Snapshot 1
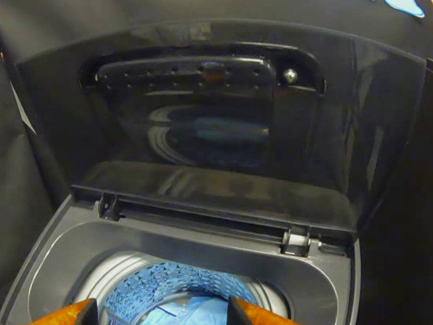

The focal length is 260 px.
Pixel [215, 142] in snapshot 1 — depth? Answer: 0.229 m
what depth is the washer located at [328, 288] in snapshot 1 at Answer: 0.223 m
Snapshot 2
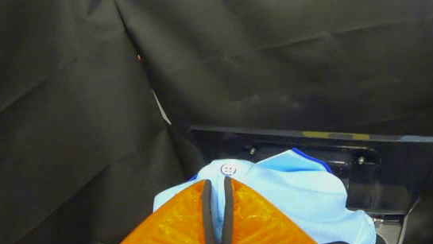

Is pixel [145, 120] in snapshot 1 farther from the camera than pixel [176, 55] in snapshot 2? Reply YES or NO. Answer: NO
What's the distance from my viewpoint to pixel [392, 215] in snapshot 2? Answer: 0.318 m
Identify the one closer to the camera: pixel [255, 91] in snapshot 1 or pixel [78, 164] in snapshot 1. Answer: Pixel [255, 91] in snapshot 1
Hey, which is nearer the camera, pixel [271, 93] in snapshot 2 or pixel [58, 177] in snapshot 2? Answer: Pixel [58, 177] in snapshot 2
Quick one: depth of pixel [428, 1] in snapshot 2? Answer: 0.459 m
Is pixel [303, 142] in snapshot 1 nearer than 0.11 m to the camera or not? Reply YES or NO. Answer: NO
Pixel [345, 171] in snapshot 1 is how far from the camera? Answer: 0.211 m
